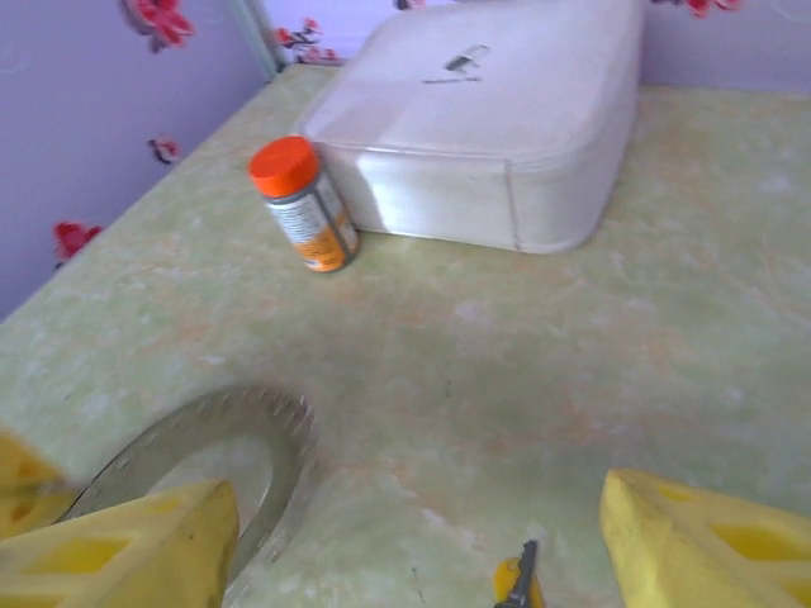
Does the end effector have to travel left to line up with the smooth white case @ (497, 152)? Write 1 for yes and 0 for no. 0
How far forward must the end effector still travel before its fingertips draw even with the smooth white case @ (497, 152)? 0.278 m
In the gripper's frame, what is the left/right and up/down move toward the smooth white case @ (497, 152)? right 0.058 m and up 0.026 m
